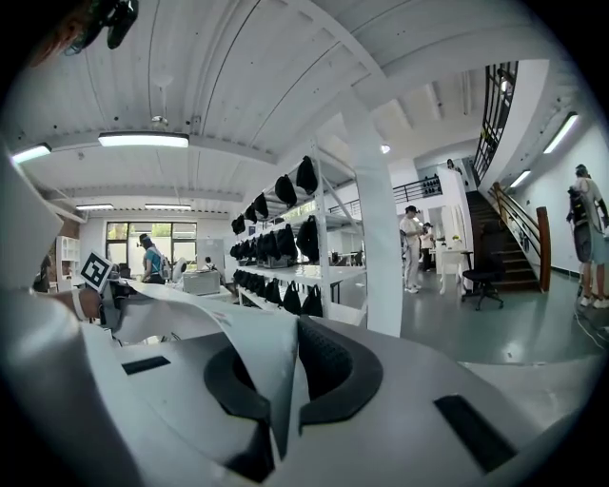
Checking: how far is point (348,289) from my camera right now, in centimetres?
That's 324.6 centimetres.

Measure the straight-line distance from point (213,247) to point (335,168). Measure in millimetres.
4607 millimetres

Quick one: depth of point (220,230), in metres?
I'd estimate 4.488 metres.

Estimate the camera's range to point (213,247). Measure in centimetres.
Somewhere near 432.3 centimetres.

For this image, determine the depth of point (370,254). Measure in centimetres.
I'd say 104.2 centimetres.

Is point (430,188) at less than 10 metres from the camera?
yes

